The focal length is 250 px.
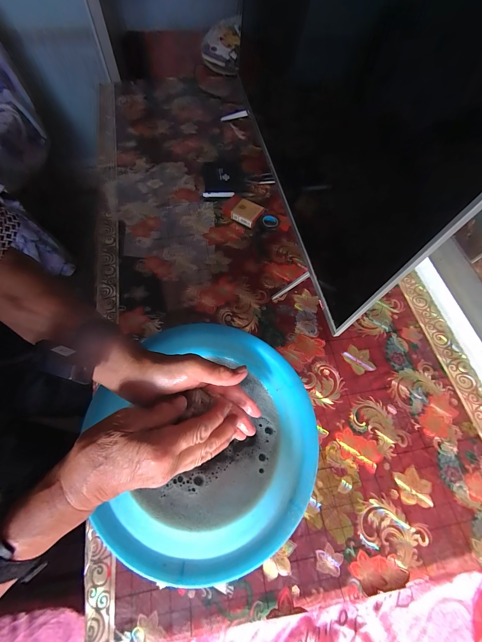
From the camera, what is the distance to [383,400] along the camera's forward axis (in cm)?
46.4

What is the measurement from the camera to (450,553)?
1.229 ft

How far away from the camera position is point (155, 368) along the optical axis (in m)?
0.28

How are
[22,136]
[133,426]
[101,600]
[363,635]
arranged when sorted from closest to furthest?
[133,426], [101,600], [363,635], [22,136]

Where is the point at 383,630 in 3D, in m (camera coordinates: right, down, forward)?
(0.215, 0.470, 0.389)

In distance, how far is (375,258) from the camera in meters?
0.64

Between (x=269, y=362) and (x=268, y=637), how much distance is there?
398 mm

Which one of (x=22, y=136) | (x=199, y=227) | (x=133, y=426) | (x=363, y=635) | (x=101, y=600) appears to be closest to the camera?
(x=133, y=426)

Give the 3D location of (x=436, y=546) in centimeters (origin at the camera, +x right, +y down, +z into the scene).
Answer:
(28.2, 32.7, 37.7)

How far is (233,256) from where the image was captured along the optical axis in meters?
0.58

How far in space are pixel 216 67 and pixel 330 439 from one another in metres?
1.44

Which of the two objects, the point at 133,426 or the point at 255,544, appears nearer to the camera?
the point at 133,426

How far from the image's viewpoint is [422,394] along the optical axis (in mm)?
475

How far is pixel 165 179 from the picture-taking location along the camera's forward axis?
0.68 meters

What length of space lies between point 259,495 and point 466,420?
1.275ft

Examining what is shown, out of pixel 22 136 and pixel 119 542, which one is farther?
pixel 22 136

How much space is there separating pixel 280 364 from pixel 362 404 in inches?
7.63

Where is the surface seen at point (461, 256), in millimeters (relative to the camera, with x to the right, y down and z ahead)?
(394, -117, 476)

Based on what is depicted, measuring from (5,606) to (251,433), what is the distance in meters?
0.47

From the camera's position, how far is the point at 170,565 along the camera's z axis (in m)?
0.27

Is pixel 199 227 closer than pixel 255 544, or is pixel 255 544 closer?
pixel 255 544

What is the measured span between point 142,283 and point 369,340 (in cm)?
47.9

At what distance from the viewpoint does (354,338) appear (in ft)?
1.69
